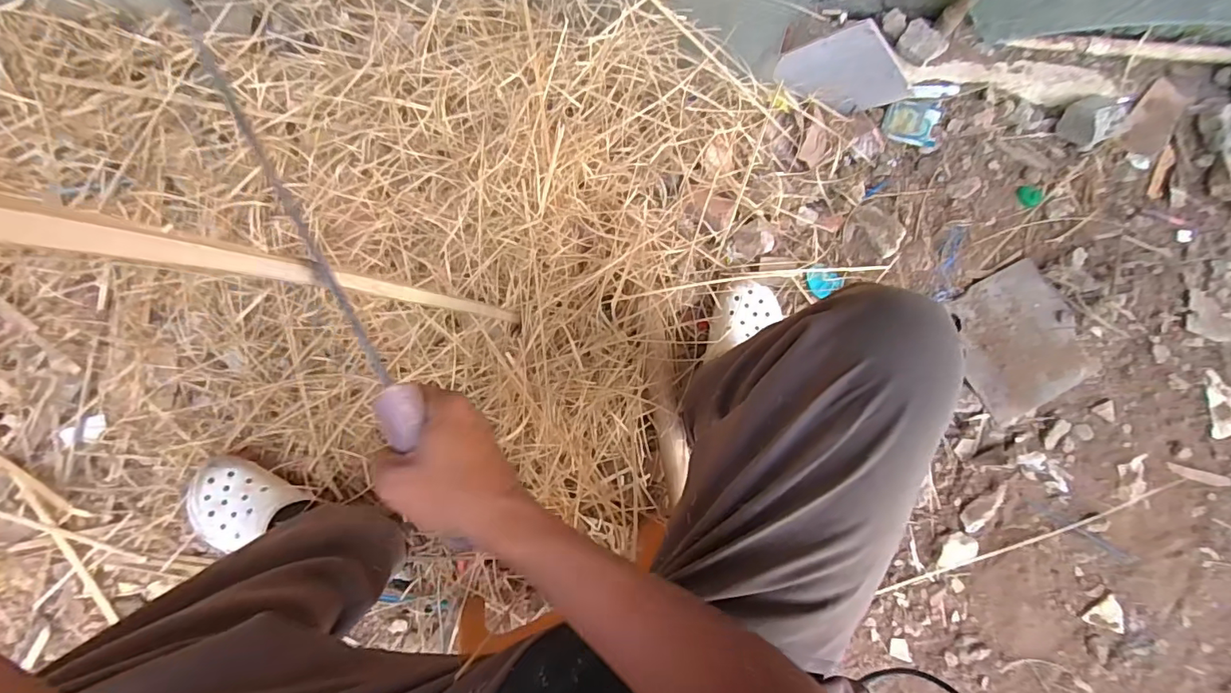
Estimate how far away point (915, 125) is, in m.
0.863
